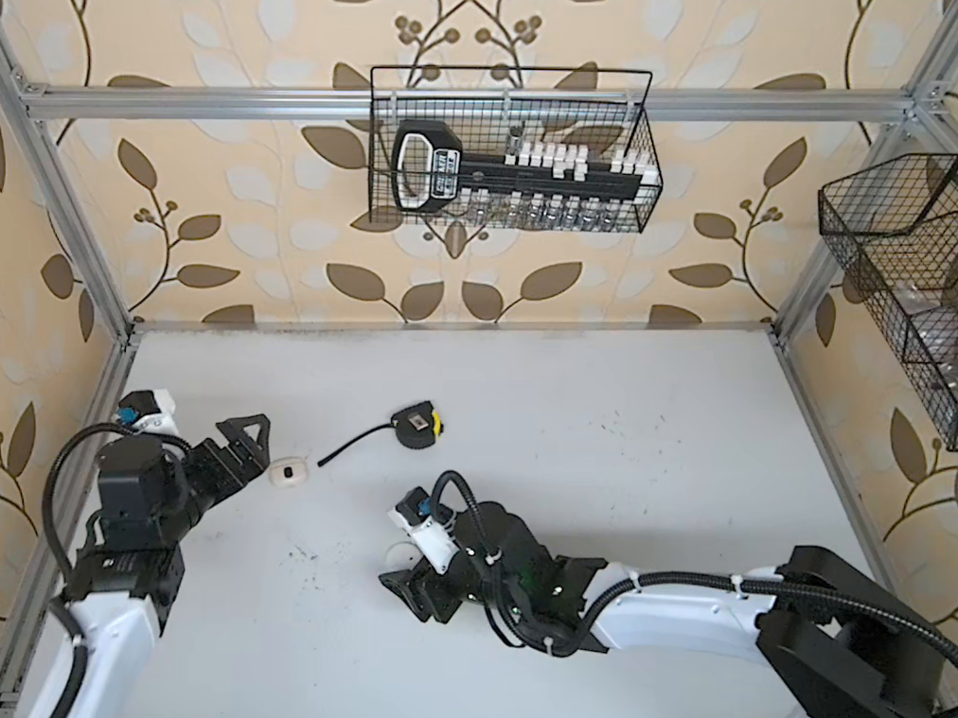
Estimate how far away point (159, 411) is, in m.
0.730
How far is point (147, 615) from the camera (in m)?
0.554
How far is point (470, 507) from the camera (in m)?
0.628
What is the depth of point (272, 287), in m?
1.194
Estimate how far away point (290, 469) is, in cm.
101.4
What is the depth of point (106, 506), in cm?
59.5
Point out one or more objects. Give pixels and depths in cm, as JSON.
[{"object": "black yellow tape measure", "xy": [417, 427], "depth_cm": 105.0}]
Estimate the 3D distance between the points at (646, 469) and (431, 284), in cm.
46.3
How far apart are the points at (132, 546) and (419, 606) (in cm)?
31.3
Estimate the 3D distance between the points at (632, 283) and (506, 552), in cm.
69.5
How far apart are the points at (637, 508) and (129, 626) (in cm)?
71.8
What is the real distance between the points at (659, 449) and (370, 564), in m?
0.478
